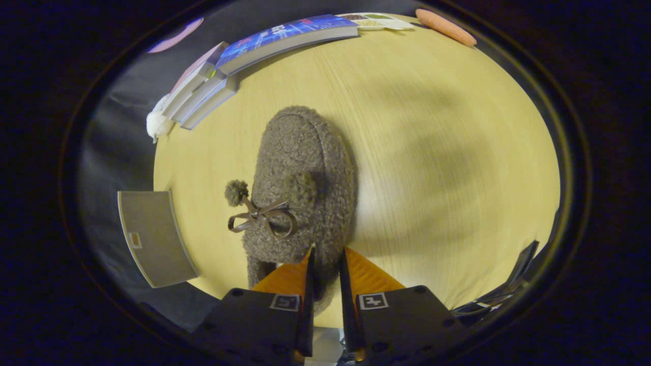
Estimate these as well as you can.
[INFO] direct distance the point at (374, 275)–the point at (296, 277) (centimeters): 5.2
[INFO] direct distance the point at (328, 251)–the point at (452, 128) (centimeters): 19.8
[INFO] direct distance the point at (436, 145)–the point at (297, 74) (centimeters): 23.0
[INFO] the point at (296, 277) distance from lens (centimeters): 9.6
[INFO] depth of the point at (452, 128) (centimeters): 14.2
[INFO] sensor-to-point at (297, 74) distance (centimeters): 19.8
